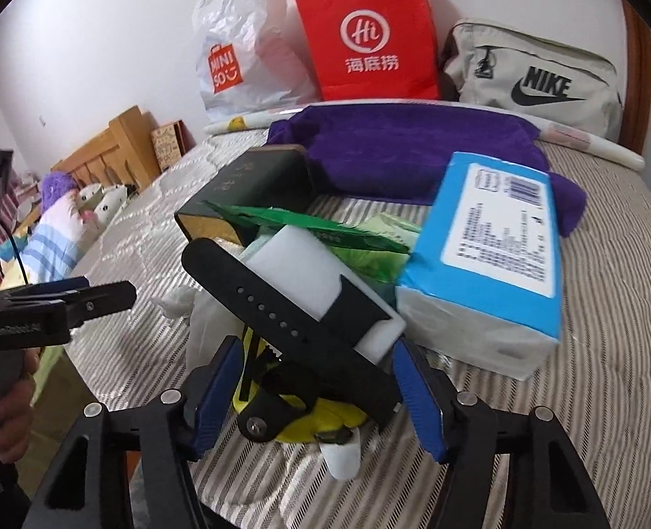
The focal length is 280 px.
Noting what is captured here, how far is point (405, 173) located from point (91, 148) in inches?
54.62

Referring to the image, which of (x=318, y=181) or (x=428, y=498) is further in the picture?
(x=318, y=181)

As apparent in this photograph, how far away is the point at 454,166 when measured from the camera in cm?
19.4

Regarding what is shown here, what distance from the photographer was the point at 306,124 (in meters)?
0.401

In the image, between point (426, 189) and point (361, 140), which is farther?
point (361, 140)

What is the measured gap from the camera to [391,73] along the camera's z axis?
0.410 metres

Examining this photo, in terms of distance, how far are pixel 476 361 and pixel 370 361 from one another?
70mm

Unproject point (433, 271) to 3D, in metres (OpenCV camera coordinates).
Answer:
(0.053, 0.003, 0.132)

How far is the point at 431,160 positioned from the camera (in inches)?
12.02

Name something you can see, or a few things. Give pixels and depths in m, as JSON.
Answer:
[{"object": "black strap", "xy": [276, 315], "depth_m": 0.124}]

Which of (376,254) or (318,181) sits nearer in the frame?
(376,254)

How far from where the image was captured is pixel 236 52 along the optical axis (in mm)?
401

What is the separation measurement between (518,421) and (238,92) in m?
0.600

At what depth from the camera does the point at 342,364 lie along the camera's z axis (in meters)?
0.123

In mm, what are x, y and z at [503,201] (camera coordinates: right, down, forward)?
(116, -41, 156)

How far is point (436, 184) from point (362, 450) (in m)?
0.223

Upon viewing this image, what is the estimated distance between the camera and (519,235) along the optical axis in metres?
0.135

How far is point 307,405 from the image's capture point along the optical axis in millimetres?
119
